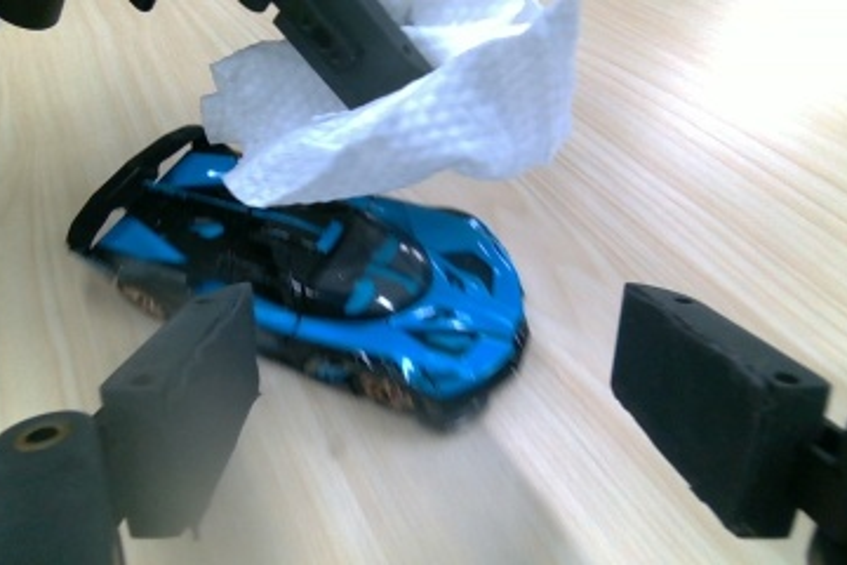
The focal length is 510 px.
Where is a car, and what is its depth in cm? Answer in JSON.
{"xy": [379, 274], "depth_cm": 15.9}
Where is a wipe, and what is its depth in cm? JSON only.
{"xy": [474, 123], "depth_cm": 12.2}
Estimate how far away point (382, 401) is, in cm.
15.3
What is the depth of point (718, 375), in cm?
7.1
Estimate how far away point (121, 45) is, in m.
0.32
